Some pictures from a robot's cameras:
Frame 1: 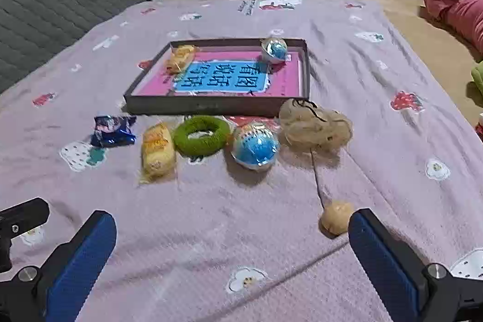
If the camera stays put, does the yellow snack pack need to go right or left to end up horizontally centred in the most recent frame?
right

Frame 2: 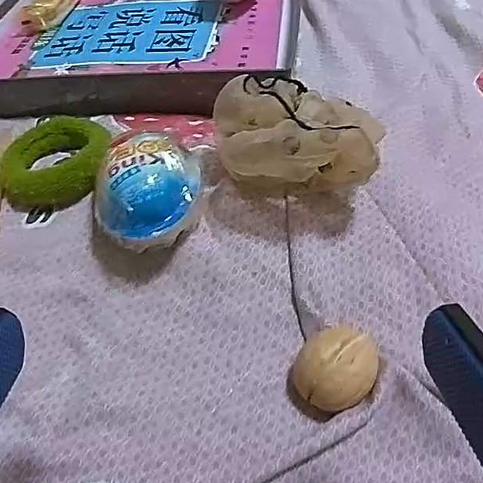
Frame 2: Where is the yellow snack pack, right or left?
left

